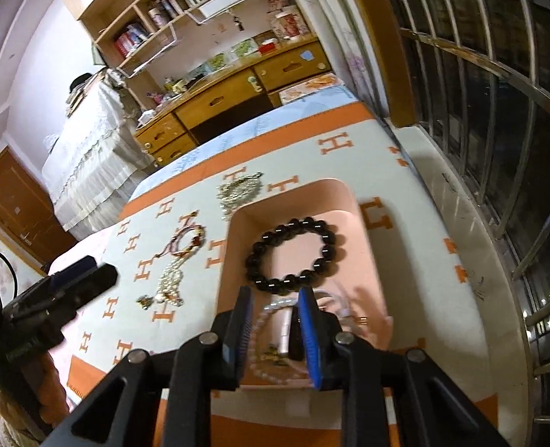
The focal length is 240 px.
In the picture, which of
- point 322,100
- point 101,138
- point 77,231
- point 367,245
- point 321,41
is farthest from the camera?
point 77,231

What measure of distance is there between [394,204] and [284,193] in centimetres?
11.2

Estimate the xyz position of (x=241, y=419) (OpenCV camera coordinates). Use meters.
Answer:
(-0.029, 0.166, 0.151)

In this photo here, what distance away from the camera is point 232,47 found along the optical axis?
125.9cm

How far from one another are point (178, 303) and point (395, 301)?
0.241 metres

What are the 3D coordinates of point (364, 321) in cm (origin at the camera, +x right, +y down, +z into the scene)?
(6.8, 7.4, 16.2)

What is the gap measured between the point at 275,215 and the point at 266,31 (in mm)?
1514

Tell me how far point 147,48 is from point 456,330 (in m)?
1.872

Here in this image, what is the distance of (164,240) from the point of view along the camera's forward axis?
376 mm

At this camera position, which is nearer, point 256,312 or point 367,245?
point 367,245

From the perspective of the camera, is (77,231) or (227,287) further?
(77,231)

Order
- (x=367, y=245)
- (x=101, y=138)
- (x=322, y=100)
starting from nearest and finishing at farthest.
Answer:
(x=367, y=245), (x=322, y=100), (x=101, y=138)

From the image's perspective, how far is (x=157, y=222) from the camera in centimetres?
43.0

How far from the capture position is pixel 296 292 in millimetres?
208

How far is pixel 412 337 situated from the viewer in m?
0.140

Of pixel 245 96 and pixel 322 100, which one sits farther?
pixel 245 96

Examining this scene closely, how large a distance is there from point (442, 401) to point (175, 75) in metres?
1.914

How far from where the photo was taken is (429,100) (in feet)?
1.934

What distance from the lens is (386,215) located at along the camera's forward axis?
21.6 cm

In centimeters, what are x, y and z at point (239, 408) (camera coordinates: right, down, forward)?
(-3.1, 15.8, 15.9)

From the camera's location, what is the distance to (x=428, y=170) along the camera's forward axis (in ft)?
2.140

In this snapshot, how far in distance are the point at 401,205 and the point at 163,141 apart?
138.0 cm

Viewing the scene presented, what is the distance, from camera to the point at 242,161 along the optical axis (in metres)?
0.417
